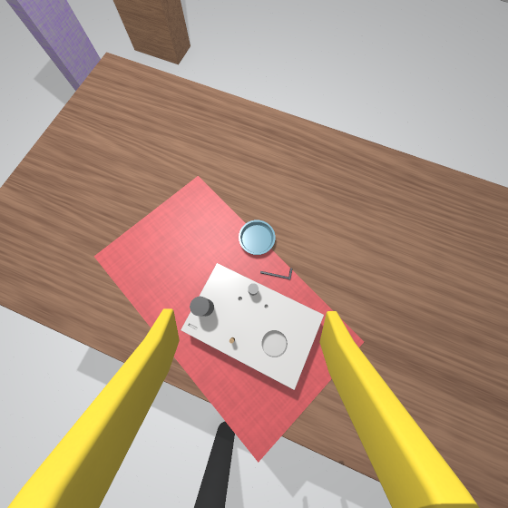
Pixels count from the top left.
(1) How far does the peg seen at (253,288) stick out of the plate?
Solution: 3 centimetres
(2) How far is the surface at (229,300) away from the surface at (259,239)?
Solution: 15 centimetres
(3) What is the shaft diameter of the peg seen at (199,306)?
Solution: 3 centimetres
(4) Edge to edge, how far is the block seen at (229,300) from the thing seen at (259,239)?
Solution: 5 centimetres
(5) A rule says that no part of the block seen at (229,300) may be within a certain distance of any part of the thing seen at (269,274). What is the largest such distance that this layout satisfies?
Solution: 3 centimetres
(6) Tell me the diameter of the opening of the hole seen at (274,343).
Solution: 4 centimetres
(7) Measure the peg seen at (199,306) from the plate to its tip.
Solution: 5 centimetres
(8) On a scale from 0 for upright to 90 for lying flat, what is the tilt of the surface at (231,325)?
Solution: 90 deg
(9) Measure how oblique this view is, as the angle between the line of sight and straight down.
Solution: 15 deg
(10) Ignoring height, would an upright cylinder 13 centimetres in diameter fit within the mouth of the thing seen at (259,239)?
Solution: No
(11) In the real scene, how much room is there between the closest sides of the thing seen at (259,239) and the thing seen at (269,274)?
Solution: 3 centimetres
